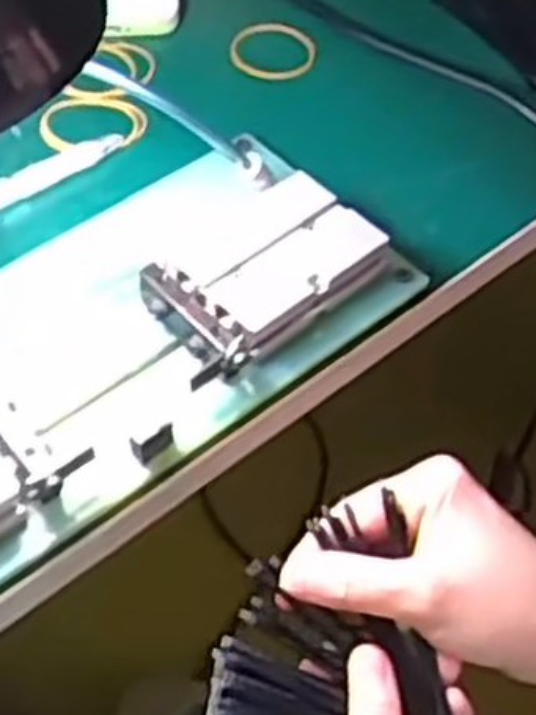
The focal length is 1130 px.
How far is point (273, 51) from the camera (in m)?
0.593
